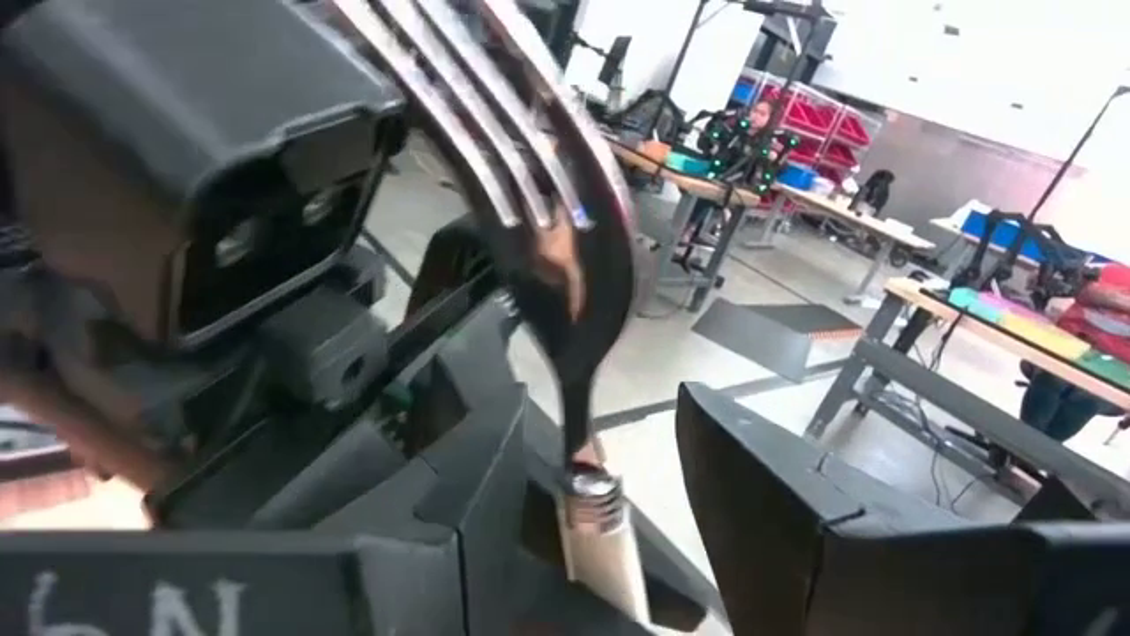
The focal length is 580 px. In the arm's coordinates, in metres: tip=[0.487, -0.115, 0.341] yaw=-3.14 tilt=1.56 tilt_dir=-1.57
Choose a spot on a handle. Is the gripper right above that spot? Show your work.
Handle: at (592, 513)
Spot straight below the gripper: (583, 500)
Gap right in the picture ~ 0.002 m
Gap up in the picture ~ -0.002 m
Picture right, in the arm's axes = (cos(yaw), sin(yaw)) = (cos(-3.14), sin(-3.14)) = (-1.000, -0.002)
Picture up, in the arm's axes = (-sin(yaw), cos(yaw)) = (0.002, -1.000)
Move = gap right * picture right + gap up * picture up = 0.002 * (-1.000, -0.002) + (-0.002) * (0.002, -1.000) = (-0.002, 0.002) m
Goal = tip + move = (0.487, -0.115) + (-0.002, 0.002) = (0.485, -0.113) m
Length of the move = sqrt((-0.002)**2 + 0.002**2) = 0.003 m
Lined up (within 0.02 m)? 0.003 < 0.02, so yes
